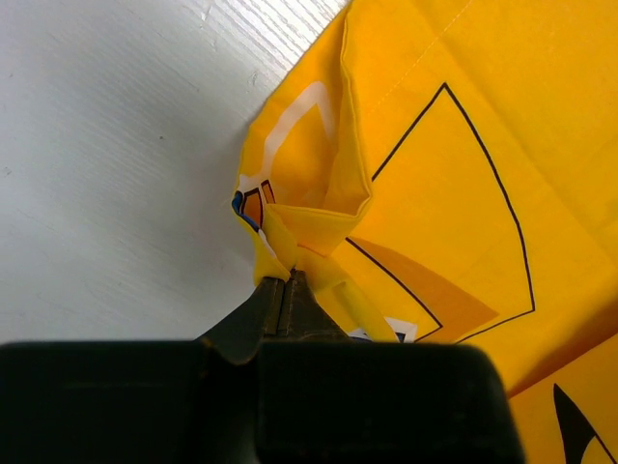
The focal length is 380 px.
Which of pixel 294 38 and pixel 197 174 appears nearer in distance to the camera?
pixel 294 38

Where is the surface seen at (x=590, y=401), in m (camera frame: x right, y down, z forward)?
(0.201, 0.115, 0.261)

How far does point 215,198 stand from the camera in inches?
7.74

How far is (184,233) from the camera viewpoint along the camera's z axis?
203 mm

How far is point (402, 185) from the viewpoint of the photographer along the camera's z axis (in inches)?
8.03

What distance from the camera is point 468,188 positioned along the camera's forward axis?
0.689ft

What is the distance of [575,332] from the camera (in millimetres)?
268

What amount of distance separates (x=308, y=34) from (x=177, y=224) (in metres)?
0.11

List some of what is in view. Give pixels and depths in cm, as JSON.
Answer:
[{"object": "mat", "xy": [463, 193], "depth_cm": 21.1}, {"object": "table", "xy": [116, 145], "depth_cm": 18.0}]

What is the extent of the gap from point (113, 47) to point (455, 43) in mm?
155

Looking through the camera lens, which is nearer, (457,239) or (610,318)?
(457,239)

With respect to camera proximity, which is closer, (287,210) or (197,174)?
(287,210)

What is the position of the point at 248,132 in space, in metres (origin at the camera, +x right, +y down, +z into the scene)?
(-0.026, -0.050, 0.183)

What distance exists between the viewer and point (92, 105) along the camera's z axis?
0.562ft

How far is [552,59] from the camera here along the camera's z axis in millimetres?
186

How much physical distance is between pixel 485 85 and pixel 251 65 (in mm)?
115

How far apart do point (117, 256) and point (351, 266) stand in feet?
0.43

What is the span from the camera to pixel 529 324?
0.26 metres
